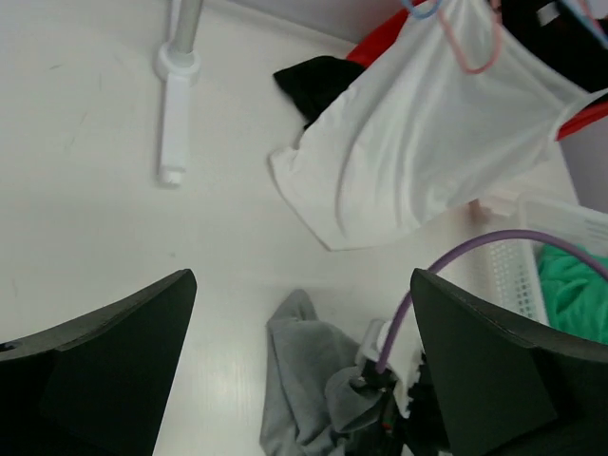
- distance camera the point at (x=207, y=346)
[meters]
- 0.41 meters
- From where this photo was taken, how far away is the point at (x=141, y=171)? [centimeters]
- 45 centimeters
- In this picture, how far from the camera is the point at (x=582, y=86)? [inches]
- 16 inches
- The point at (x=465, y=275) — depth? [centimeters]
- 60 centimeters
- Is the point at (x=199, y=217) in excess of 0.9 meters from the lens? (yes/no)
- no
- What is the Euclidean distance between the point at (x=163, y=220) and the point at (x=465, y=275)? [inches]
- 18 inches
